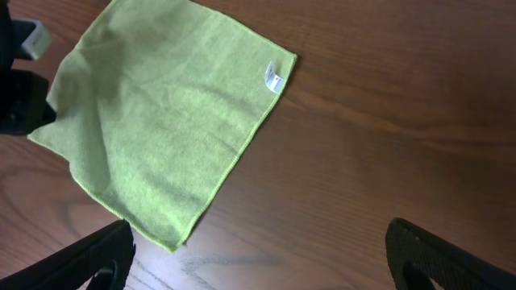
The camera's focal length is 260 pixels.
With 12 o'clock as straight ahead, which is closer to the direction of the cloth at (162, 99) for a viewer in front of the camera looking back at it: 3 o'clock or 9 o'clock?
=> 3 o'clock
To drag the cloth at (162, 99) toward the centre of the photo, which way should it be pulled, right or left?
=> right
